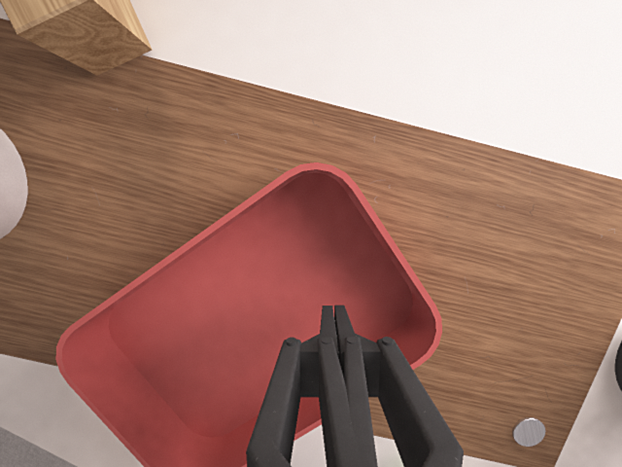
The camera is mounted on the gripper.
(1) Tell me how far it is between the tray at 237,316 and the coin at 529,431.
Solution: 9.0 inches.
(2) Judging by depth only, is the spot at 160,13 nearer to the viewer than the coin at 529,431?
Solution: Yes.
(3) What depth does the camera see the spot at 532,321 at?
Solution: 7.8 inches.
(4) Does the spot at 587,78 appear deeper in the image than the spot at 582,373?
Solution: No.
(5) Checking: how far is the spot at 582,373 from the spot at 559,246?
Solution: 3.8 inches.
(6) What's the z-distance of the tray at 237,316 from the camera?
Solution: 7.7 inches.
